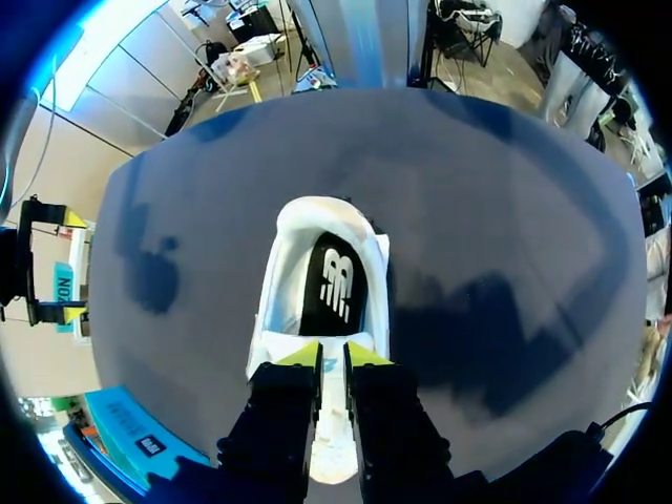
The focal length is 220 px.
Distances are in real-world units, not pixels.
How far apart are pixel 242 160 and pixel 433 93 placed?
0.304 meters

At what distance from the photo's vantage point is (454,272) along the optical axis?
0.680 feet

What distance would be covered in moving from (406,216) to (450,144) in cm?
12.1

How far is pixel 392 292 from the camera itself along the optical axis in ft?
0.715

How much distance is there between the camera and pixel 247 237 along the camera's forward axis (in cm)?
26.2

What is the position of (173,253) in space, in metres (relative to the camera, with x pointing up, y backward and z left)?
(0.006, -0.290, 0.259)

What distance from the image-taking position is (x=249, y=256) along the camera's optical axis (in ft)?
0.844

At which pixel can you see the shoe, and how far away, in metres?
(275, 289), 0.153 metres

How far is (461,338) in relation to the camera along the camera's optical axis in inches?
7.66

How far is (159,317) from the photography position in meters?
0.282

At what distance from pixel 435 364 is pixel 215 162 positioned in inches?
16.20

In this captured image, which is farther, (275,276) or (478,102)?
(478,102)

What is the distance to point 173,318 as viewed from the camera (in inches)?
10.76

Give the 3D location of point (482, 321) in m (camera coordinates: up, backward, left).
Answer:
(-0.069, -0.192, -0.158)

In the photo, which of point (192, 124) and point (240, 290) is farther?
point (192, 124)

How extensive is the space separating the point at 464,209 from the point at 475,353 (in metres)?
0.159

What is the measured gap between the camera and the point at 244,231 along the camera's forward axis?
264 mm

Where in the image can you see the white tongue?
[333,370]

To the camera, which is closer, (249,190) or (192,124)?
(249,190)
